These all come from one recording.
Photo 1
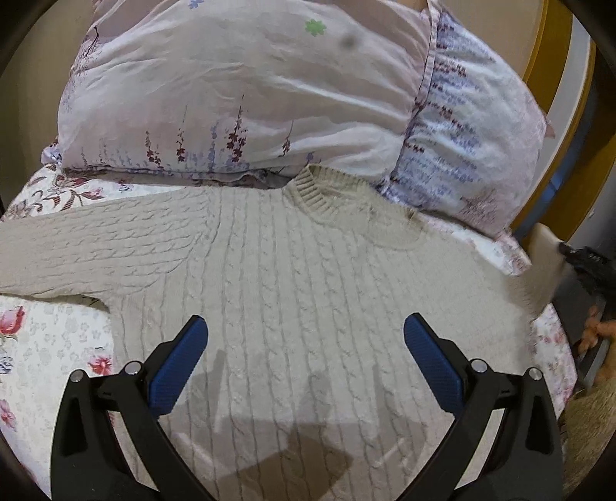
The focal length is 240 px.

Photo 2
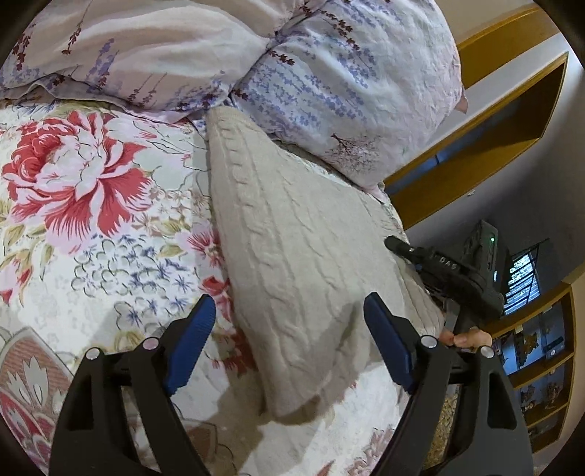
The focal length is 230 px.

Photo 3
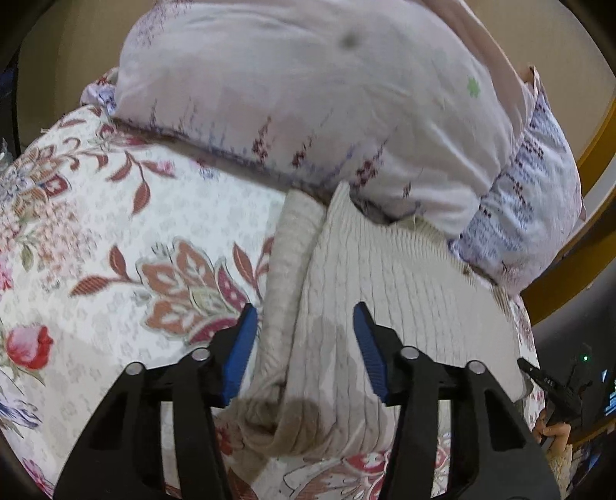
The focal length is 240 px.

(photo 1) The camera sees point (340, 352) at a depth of seven inches.
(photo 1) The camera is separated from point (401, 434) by five inches.
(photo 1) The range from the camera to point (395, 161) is thirteen inches.
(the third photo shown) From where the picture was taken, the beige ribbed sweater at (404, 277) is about nine inches away.
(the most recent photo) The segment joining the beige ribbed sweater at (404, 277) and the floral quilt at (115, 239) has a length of ten inches.
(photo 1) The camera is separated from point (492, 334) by nine inches.
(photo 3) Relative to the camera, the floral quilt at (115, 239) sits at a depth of five inches.
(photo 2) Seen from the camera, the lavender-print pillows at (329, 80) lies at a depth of nine inches.
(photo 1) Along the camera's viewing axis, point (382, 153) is twelve inches out.
